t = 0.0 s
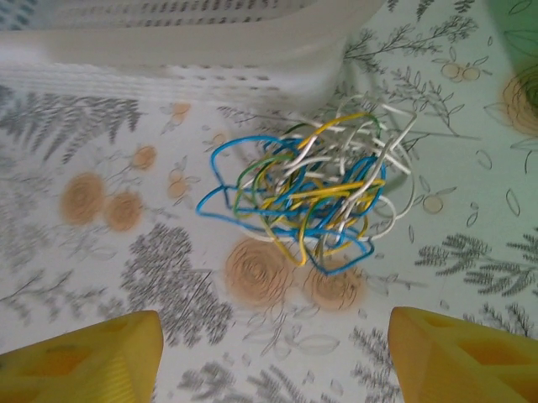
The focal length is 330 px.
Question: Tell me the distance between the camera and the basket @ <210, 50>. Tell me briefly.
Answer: Roughly 9.6 cm.

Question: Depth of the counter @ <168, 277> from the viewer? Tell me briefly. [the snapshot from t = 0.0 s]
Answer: Estimated at 19.9 cm.

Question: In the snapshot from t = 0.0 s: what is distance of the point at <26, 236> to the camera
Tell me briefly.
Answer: Roughly 24.4 cm.

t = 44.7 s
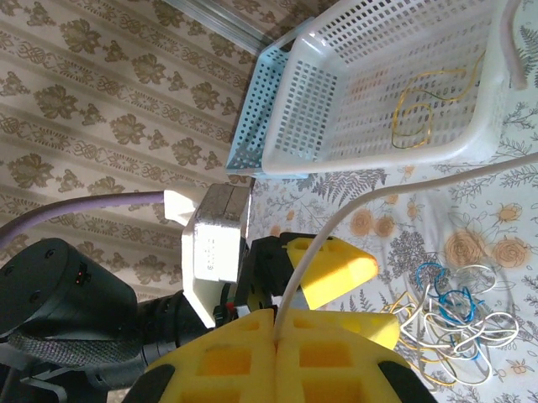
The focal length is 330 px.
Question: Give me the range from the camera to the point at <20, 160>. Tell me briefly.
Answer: Estimated at 60.6 cm.

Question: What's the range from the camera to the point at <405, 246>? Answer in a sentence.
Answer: That's 39.4 cm.

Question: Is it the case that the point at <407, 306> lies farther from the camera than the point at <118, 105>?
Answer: nope

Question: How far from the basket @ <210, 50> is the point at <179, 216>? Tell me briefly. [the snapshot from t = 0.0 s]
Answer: ~13.0 cm

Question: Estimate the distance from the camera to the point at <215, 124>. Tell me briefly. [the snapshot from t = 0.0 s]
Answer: Close to 21.8 cm.

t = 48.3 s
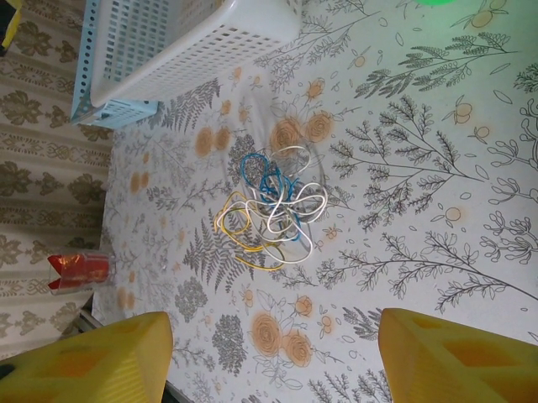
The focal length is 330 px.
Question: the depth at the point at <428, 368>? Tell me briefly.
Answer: 6.7 cm.

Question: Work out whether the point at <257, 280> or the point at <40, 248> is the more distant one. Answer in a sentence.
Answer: The point at <40, 248> sits farther back.

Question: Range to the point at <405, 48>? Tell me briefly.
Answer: Depth: 24.7 cm.

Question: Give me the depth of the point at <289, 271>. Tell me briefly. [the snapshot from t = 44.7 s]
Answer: Looks like 22.6 cm.

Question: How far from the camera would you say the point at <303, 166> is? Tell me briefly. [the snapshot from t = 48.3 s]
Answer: Around 30.7 cm.

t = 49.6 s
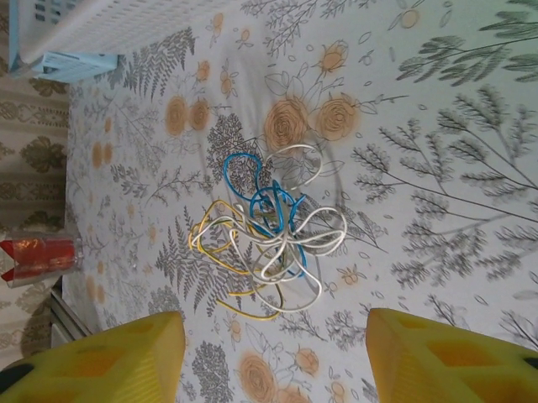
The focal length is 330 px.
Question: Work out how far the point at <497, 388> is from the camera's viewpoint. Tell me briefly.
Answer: Depth: 5.9 cm.

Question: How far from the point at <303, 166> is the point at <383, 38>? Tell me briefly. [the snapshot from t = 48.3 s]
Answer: ~12.4 cm

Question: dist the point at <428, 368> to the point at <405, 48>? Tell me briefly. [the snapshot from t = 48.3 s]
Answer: About 24.6 cm apart.

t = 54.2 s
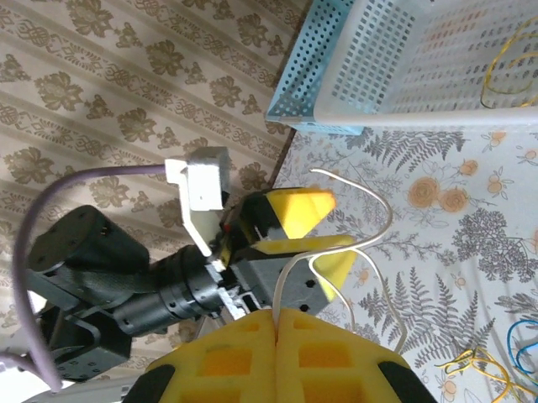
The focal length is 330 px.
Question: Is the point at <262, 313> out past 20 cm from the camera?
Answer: nope

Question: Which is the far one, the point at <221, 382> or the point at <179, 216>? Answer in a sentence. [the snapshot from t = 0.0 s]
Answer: The point at <179, 216>, it's more distant.

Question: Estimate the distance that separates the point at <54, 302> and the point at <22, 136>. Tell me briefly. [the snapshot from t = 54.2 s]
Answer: Around 45.7 cm.

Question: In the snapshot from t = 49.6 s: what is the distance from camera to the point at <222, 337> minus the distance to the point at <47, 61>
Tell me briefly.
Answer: About -11.0 cm.

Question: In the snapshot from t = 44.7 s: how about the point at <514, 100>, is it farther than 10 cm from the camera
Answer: yep

